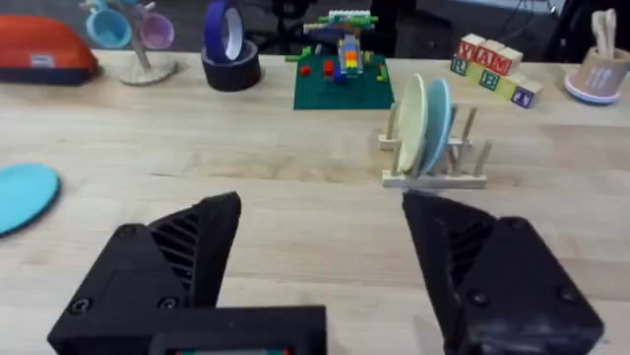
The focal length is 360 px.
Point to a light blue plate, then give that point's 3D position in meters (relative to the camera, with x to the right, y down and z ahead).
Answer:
[436,125], at (0.129, -0.051, 0.397)

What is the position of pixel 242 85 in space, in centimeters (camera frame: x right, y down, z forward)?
(-12.6, -14.4, 59.4)

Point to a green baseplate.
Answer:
[339,89]

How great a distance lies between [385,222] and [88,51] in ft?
1.864

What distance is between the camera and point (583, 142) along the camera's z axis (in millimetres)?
510

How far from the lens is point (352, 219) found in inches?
16.59

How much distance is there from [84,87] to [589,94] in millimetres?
822

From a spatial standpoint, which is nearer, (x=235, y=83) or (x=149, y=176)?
(x=149, y=176)

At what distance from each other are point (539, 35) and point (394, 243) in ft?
9.201

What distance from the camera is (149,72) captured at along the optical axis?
24.67 inches

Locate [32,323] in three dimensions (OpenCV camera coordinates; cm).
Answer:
(-27.2, 14.4, 34.2)

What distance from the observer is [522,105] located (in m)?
0.565

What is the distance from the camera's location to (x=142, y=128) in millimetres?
535

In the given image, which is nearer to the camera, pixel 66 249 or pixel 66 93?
pixel 66 249

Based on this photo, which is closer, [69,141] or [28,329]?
[28,329]

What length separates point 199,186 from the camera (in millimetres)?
457

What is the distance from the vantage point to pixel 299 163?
48.5 cm

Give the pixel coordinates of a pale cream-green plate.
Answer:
(411, 124)

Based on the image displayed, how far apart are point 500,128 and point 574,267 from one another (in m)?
0.225

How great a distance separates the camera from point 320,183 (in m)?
0.459
